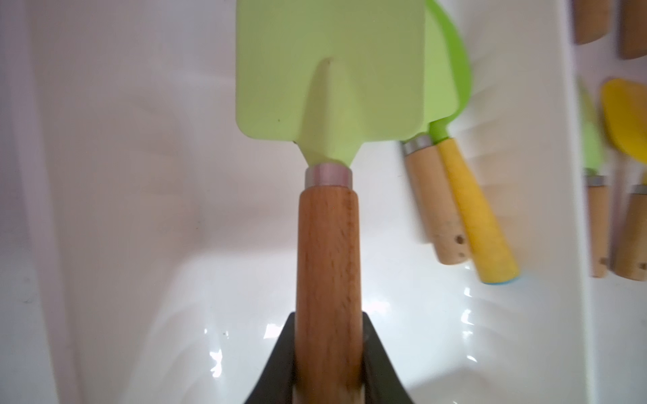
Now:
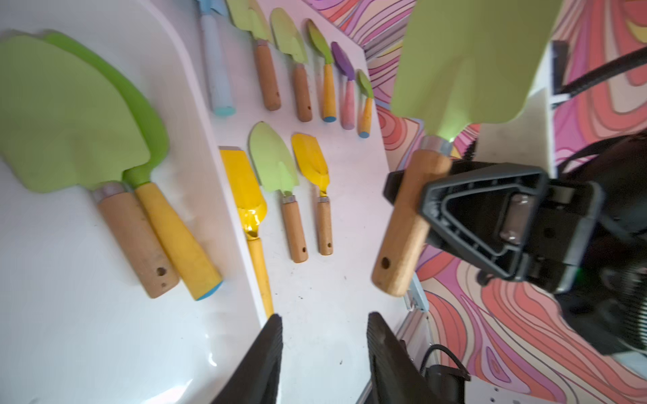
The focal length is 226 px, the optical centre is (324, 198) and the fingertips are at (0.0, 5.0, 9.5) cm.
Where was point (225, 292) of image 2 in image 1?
[516, 286]
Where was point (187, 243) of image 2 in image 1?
[488, 214]
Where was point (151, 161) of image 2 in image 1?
[457, 112]
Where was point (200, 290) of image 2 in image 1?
[498, 275]
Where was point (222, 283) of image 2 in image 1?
[521, 275]
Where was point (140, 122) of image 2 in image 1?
[453, 66]
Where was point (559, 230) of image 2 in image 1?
out of view
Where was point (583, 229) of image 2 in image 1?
out of view
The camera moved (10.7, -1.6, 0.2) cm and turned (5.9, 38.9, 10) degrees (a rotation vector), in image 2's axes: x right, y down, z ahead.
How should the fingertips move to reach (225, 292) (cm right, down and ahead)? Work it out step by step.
In image 1: (516, 286)
Lens distortion: small
With the camera's turn undone = (516, 286) rotated by (-5.9, -38.9, -10) degrees = (343, 272)
Shift in x = 343 - 225 = 118 px
Pixels from centre = 343 - 324 = 19 px
Depth = (focal length * move right - pixels from centre * move ahead) / shift = (226 * 10.7 - 19 * 0.2) / 118 = (2418.2 - 3.8) / 118 = 2414.4 / 118 = 20.5 cm
Right of the camera ~ -9.0 cm
Down from the camera ~ 7.9 cm
From the fingertips = (right, down, depth) - fingertips = (-9.0, 7.9, 20.5) - (0.0, 5.0, 9.5) = (-9.0, 2.9, 11.0) cm
Between the fingers? no
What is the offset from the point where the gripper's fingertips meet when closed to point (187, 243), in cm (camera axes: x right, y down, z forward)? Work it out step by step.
In image 1: (488, 214)
Lens distortion: small
With the camera's turn undone = (488, 214) rotated by (-5.9, -38.9, -10) degrees = (315, 222)
Shift in x = 315 - 187 = 128 px
Pixels from centre = 315 - 324 = -9 px
Depth = (focal length * move right - pixels from centre * move ahead) / shift = (226 * 10.7 - (-9) * 0.2) / 128 = (2418.2 - (-1.8)) / 128 = 2420 / 128 = 18.9 cm
Right of the camera ~ -11.4 cm
Down from the camera ~ 3.5 cm
From the fingertips = (right, down, depth) - fingertips = (-11.4, 3.5, 18.9) - (0.0, 5.0, 9.5) = (-11.4, -1.5, 9.4) cm
Between the fingers? no
